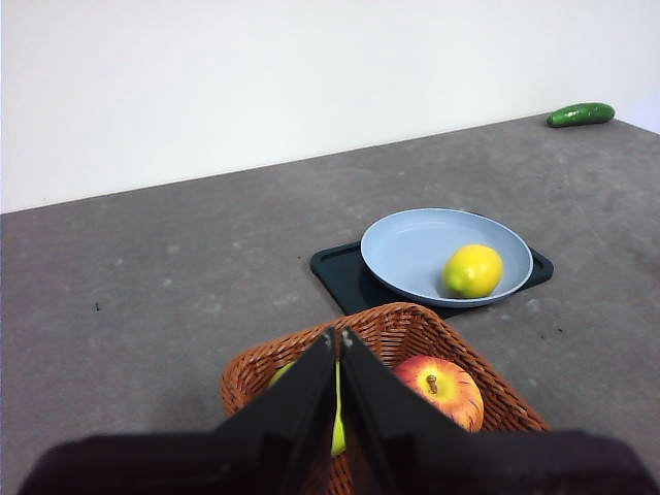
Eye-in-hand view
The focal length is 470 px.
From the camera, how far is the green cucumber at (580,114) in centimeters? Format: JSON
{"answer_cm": 99.2}
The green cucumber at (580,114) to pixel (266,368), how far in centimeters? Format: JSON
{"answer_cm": 91.4}
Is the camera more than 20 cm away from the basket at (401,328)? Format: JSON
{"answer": true}
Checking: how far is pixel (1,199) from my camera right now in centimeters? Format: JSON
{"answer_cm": 68.3}
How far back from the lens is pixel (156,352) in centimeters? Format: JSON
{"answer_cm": 46.7}
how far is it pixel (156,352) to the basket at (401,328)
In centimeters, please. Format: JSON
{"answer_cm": 24.4}
